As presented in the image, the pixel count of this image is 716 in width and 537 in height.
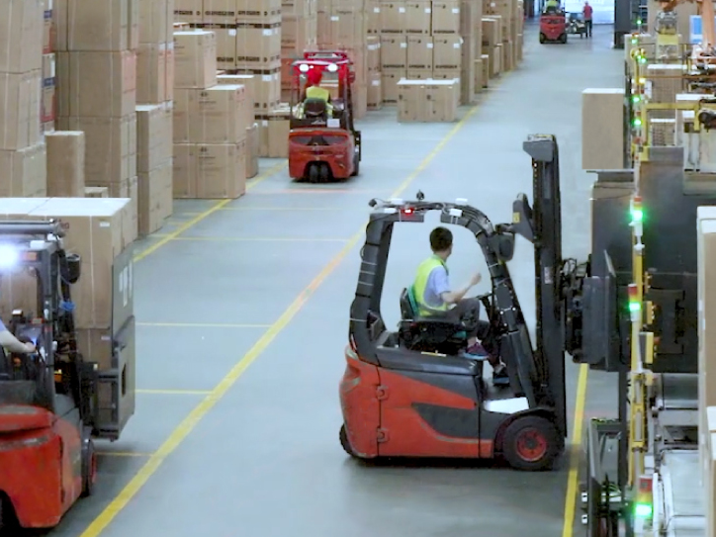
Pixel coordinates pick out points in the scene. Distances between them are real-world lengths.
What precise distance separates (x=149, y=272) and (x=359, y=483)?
8.06m

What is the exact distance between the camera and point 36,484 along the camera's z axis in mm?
10414

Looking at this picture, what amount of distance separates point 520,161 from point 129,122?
952 cm

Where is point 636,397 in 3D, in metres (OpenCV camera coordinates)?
(1.28, 0.59, 7.75)

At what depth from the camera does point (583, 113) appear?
21.0 meters

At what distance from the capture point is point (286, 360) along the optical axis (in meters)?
15.2

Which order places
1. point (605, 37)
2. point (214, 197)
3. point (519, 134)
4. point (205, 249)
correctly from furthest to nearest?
point (605, 37)
point (519, 134)
point (214, 197)
point (205, 249)

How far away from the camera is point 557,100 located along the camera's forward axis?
38576 millimetres

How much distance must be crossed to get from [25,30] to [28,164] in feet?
4.16

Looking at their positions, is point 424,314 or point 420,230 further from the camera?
point 420,230

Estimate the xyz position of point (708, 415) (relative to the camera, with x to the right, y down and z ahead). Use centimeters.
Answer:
(123, 52, 590)

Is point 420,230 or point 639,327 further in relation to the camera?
point 420,230

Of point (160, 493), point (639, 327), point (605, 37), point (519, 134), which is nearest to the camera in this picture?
point (639, 327)

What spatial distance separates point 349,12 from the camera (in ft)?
117

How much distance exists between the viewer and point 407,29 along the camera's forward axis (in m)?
37.1

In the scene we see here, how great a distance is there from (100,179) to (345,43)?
16.0 m

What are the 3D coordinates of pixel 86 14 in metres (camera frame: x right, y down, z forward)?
(-3.07, -2.88, 19.43)

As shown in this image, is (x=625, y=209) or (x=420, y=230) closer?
(x=625, y=209)

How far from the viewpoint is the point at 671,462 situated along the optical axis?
7.04 m

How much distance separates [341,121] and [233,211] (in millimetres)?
3948

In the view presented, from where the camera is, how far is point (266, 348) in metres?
15.7

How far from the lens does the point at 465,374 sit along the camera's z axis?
11899 mm

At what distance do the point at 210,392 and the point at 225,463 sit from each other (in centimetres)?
201
